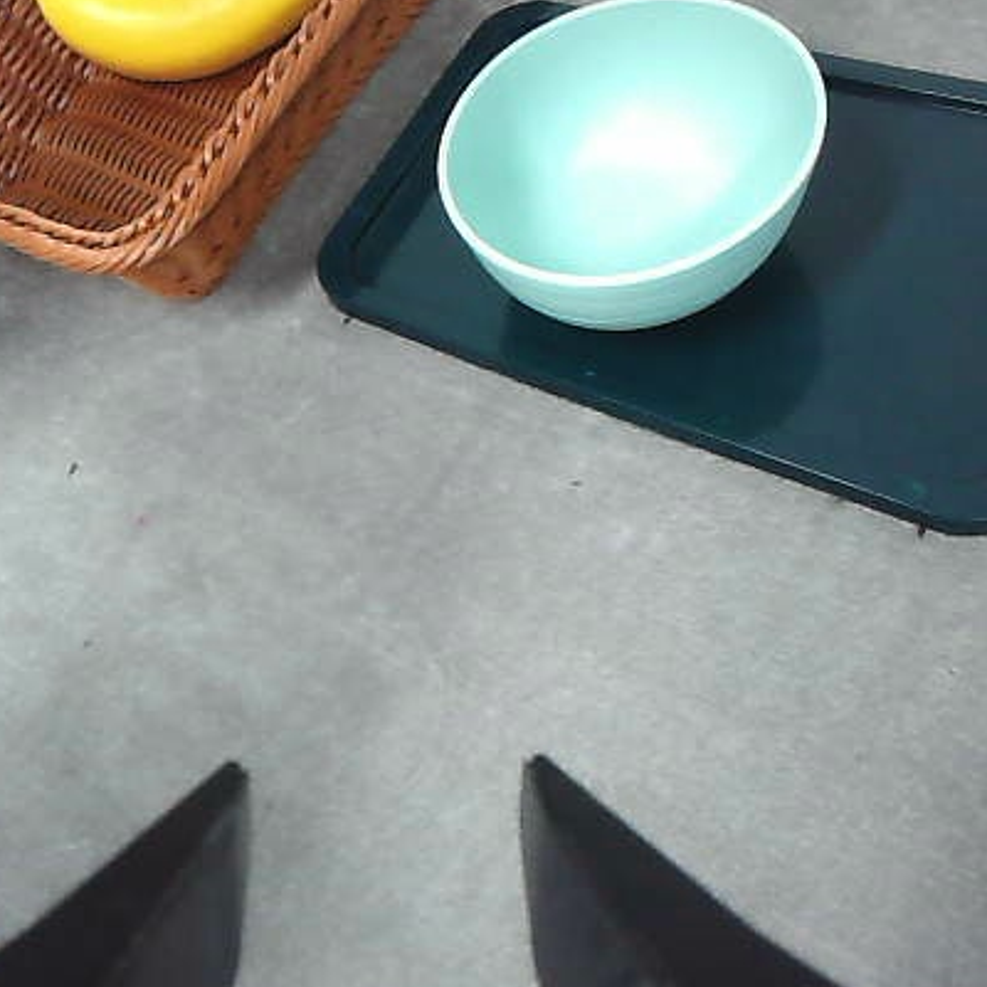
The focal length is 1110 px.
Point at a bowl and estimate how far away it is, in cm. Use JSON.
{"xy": [632, 161], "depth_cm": 40.3}
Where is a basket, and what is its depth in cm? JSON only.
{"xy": [117, 166], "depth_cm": 50.2}
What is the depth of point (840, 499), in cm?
33.9
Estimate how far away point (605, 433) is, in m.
0.375
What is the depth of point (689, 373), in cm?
37.2
